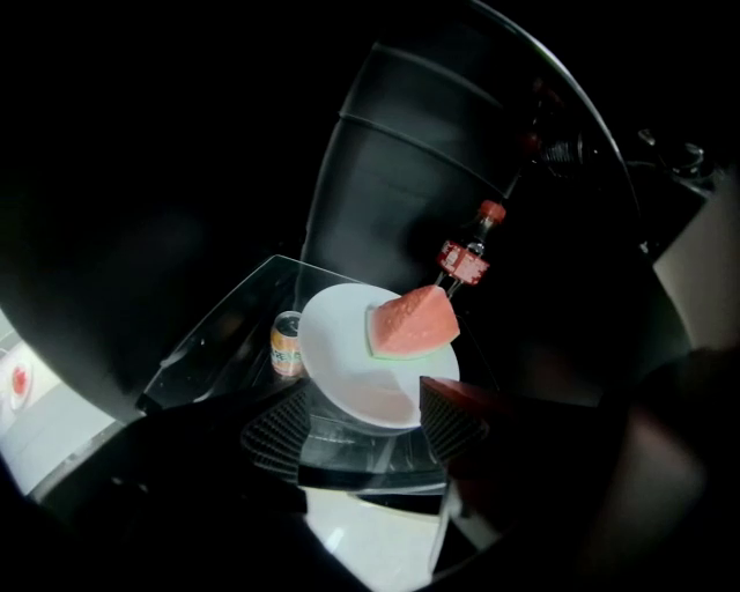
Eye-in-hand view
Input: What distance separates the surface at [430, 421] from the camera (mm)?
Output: 73 mm
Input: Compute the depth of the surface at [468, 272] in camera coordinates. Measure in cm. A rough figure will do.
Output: 18 cm
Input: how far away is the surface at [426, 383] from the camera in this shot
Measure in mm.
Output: 82 mm
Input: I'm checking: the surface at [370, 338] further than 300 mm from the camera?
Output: Nope
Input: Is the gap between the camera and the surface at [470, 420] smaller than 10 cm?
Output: Yep
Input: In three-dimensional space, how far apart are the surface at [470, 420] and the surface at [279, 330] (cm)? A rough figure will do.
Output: 25 cm
